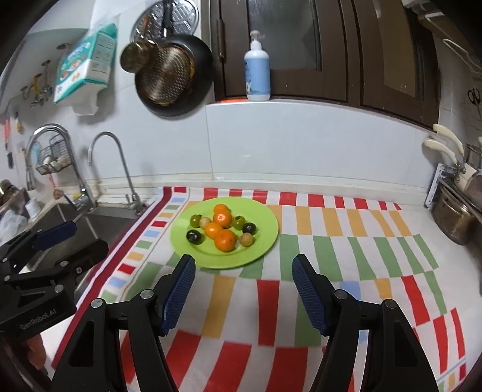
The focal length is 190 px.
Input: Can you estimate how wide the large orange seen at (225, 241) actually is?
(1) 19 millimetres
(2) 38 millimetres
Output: (2) 38 millimetres
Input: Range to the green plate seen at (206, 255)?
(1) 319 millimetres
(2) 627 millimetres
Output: (1) 319 millimetres
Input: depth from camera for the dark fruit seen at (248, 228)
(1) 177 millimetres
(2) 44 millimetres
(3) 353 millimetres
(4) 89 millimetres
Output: (3) 353 millimetres
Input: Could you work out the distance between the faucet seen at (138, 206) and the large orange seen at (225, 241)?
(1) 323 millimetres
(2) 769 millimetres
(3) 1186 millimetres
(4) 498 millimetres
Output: (1) 323 millimetres
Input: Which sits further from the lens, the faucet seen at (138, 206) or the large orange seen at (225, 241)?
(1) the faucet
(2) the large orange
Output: (1) the faucet
